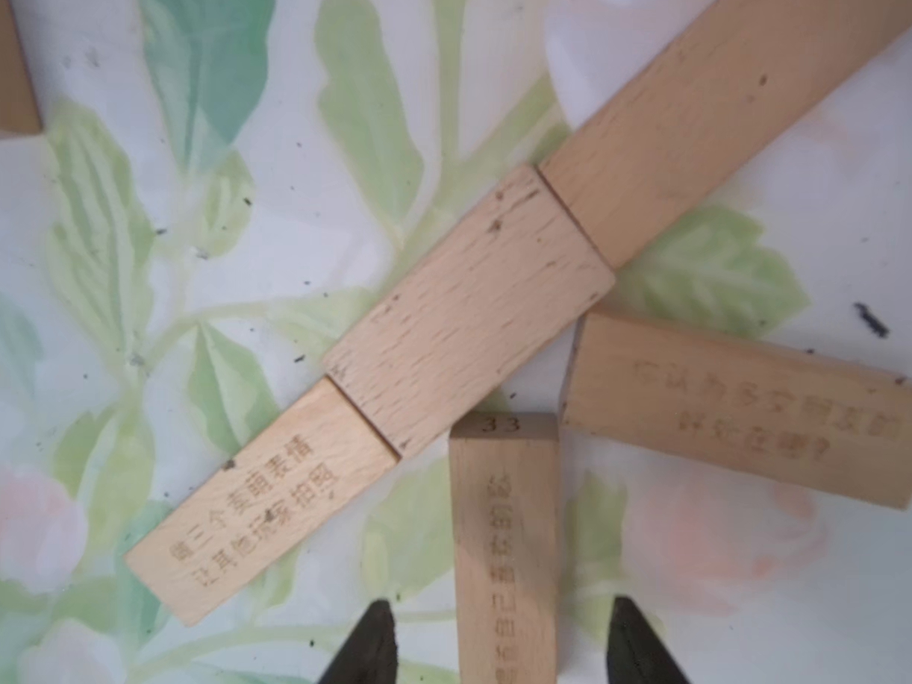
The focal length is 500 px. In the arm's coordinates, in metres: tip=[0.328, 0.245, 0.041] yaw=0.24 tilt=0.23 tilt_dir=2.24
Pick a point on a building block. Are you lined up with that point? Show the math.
Building block: pixel (505, 471)
Where the gripper would land: (512, 534)
Gap right in the image ≈ -0.003 m
Gap up in the image ≈ 0.015 m
Image right, in the arm's axes = (cos(yaw), sin(yaw)) = (cos(0.24), sin(0.24)) = (0.971, 0.238)
Image up, in the arm's axes = (-sin(yaw), cos(yaw)) = (-0.238, 0.971)
Move = gap right · image right + gap up · image up = -0.003 · (0.971, 0.238) + 0.015 · (-0.238, 0.971) = (-0.006, 0.014) m
Goal = tip + move = (0.328, 0.245) + (-0.006, 0.014) = (0.322, 0.259) m
Distance to move = √((-0.006)² + 0.014²) = 0.015 m
Lined up (within 0.02 m)? 0.015 < 0.02, so yes
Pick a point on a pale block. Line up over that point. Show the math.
Pale block: pixel (515, 271)
Where the gripper would land: (512, 534)
Gap right in the image ≈ 0.000 m
Gap up in the image ≈ 0.058 m
Image right, in the arm's axes = (cos(yaw), sin(yaw)) = (cos(0.24), sin(0.24)) = (0.971, 0.238)
Image up, in the arm's axes = (-sin(yaw), cos(yaw)) = (-0.238, 0.971)
Move = gap right · image right + gap up · image up = 0.000 · (0.971, 0.238) + 0.058 · (-0.238, 0.971) = (-0.014, 0.056) m
Goal = tip + move = (0.328, 0.245) + (-0.014, 0.056) = (0.314, 0.301) m
Distance to move = √((-0.014)² + 0.056²) = 0.058 m
Lined up to begin with (within 0.02 m)? 0.058 ≥ 0.02, so no
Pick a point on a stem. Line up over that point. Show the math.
Stem: pixel (246, 309)
Where the gripper would land: (512, 534)
Gap right in the image ≈ -0.069 m
Gap up in the image ≈ 0.046 m
Image right, in the arm's axes = (cos(yaw), sin(yaw)) = (cos(0.24), sin(0.24)) = (0.971, 0.238)
Image up, in the arm's axes = (-sin(yaw), cos(yaw)) = (-0.238, 0.971)
Move = gap right · image right + gap up · image up = -0.069 · (0.971, 0.238) + 0.046 · (-0.238, 0.971) = (-0.078, 0.028) m
Goal = tip + move = (0.328, 0.245) + (-0.078, 0.028) = (0.250, 0.273) m
Distance to move = √((-0.078)² + 0.028²) = 0.083 m
Lined up to begin with (within 0.02 m)? 0.083 ≥ 0.02, so no
